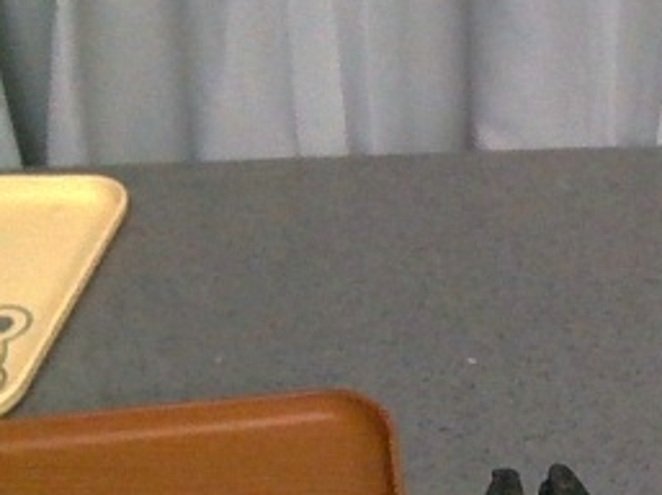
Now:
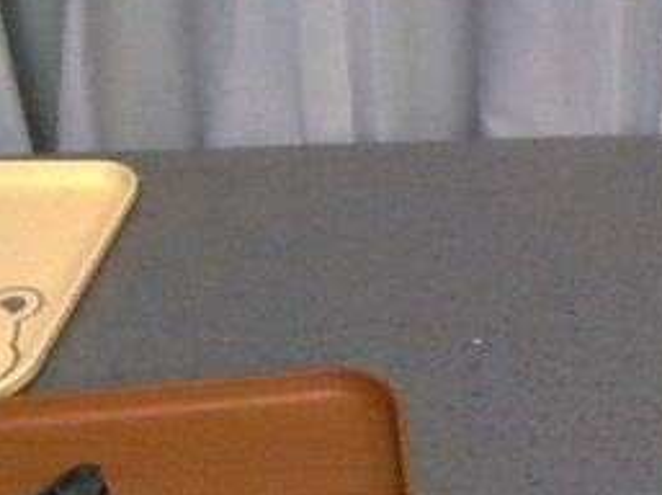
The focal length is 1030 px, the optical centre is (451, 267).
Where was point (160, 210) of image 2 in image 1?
[151, 225]
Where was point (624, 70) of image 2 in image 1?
[620, 81]
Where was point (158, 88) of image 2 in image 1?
[149, 101]
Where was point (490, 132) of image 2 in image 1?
[485, 144]
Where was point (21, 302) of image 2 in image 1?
[9, 322]
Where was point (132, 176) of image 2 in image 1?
[122, 191]
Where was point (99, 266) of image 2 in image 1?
[88, 284]
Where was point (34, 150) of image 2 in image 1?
[24, 164]
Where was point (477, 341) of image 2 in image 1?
[472, 360]
